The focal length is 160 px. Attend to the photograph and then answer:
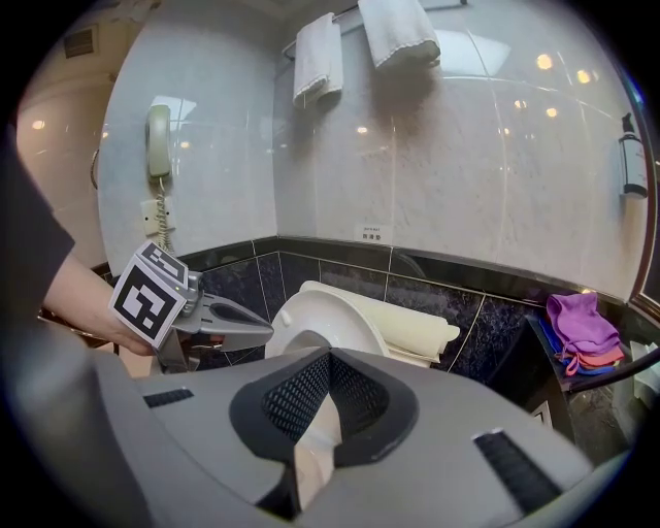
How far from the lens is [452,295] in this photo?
29.7 centimetres

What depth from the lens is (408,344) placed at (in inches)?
11.26

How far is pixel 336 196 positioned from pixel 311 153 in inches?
6.54

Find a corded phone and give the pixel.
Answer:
(157,143)

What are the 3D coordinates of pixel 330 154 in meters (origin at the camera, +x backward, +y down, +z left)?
(-0.371, -0.318, 0.000)

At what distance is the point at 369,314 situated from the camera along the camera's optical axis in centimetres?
35.7

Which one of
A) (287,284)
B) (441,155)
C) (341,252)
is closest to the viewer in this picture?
(441,155)

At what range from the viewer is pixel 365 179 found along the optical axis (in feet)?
1.12

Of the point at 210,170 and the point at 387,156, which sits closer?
the point at 387,156

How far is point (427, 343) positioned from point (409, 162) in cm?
38.0

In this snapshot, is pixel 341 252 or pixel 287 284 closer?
pixel 341 252

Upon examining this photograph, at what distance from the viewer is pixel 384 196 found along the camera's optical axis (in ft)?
1.08

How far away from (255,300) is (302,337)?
0.41m

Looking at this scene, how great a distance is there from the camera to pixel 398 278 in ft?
1.20

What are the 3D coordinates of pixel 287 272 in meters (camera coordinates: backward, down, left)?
(-0.651, 0.013, 0.185)

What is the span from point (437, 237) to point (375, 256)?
0.15m

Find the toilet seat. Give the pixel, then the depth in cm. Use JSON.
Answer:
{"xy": [323, 309], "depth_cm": 28.1}

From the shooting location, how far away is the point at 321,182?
41.7 cm

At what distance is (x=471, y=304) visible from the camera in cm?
27.2
